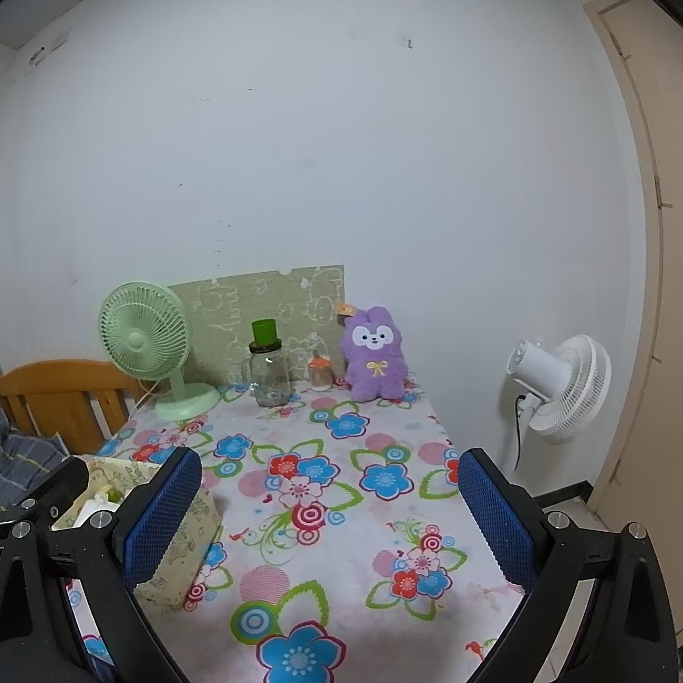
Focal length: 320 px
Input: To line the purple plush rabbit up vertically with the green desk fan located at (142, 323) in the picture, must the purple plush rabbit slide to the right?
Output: no
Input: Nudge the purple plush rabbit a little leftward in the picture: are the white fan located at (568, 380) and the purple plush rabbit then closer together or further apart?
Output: further apart
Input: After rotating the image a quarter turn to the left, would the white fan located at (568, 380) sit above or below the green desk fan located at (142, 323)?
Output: above
